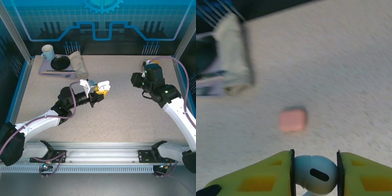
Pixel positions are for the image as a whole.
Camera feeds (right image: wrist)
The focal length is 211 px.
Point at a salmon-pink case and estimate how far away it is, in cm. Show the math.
Location: (292, 119)
Opposite edges: (292, 109), (292, 131)
Apparent size = 131 - 109 = 22 px
Actual size: about 4.3 cm
Distance from the camera = focal length * actual size / apparent size = 211 * 4.3 / 22 = 41.2 cm
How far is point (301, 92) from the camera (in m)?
0.458
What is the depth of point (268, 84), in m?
0.503
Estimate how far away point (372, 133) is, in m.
0.365
